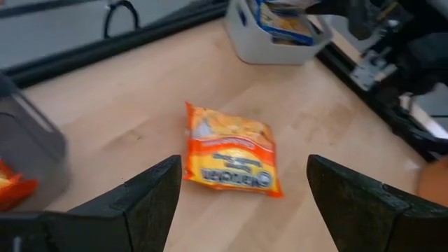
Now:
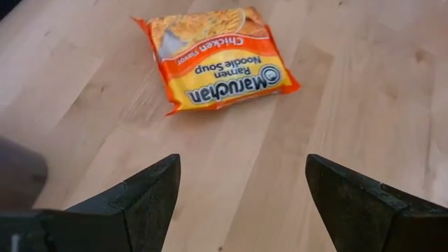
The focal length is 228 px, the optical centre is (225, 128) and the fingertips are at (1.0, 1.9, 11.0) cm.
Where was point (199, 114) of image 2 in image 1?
[201, 188]
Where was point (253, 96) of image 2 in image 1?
[246, 190]
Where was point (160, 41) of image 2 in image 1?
[197, 124]
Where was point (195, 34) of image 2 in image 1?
[223, 129]
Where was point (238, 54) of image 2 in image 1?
[247, 155]
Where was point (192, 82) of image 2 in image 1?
[207, 163]
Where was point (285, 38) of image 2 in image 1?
[283, 156]
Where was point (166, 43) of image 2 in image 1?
[200, 127]
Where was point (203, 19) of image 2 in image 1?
[232, 121]
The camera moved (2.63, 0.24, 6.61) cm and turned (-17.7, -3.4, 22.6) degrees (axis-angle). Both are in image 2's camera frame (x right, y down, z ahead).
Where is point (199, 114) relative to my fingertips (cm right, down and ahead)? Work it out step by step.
Same point in image 1: (201, 188)
Lens distortion: small
Without the rotation = (201, 188) rotated by (17.7, 3.4, -22.6) degrees = (225, 120)
Parallax in x = 225 - 199 = 26 px
Pixels from centre = 225 - 225 = 0 px
Depth = (focal length * move right - pixels from centre * move ahead) / parallax = (228 * 2.63 - 0 * 6.61) / 26 = (599.64 - 0) / 26 = 599.64 / 26 = 23.1 cm
Right of the camera = (x - centre x) * depth / focal length = (199 - 225) * 23.1 / 228 = -2.6 cm
Down from the camera = (y - centre y) * depth / focal length = (114 - 128) * 23.1 / 228 = -1.4 cm
From the fingertips = (right, down, depth) - fingertips = (-2.6, -1.4, 23.1) - (1.0, 1.9, 11.0) = (-3.6, -3.3, 12.1) cm
Between the fingers? no
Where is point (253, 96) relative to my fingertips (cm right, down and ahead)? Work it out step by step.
Same point in image 1: (246, 190)
Lens distortion: small
Without the rotation = (246, 190) rotated by (17.7, 3.4, -22.6) degrees = (267, 105)
Parallax in x = 267 - 253 = 14 px
Pixels from centre = 267 - 225 = 42 px
Depth = (focal length * move right - pixels from centre * move ahead) / parallax = (228 * 2.63 - 42 * 6.61) / 14 = (599.64 - 277.62) / 14 = 322.02 / 14 = 23.0 cm
Right of the camera = (x - centre x) * depth / focal length = (253 - 225) * 23.0 / 228 = 2.8 cm
Down from the camera = (y - centre y) * depth / focal length = (96 - 128) * 23.0 / 228 = -3.2 cm
From the fingertips = (right, down, depth) - fingertips = (2.8, -3.2, 23.0) - (1.0, 1.9, 11.0) = (1.8, -5.1, 12.0) cm
Between the fingers? no
